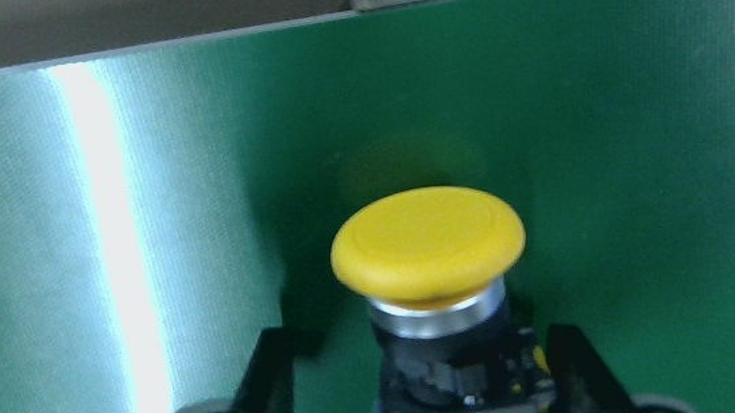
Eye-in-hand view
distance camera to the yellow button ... 12.3 cm
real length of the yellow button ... 3.9 cm
